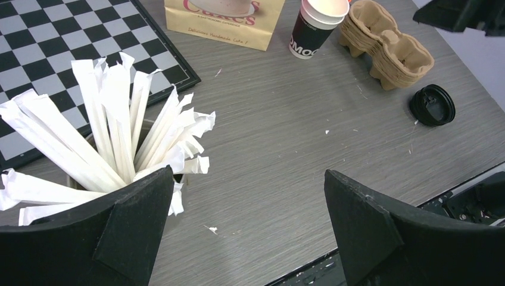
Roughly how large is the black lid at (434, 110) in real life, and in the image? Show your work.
Actual size ≈ 8.7 cm
Edges: (421, 90), (443, 124)
Size in the image = sqrt((443 - 421)^2 + (124 - 90)^2) = 40 px
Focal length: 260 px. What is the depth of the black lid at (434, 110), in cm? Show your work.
Distance = focal length * actual size / size in the image = 260 * 8.7 / 40 = 56.5 cm
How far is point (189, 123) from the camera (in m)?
0.20
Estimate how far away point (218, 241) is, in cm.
37.8
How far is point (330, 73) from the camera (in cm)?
57.0
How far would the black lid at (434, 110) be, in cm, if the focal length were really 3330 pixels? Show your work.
Distance = focal length * actual size / size in the image = 3330 * 8.7 / 40 = 724.3 cm
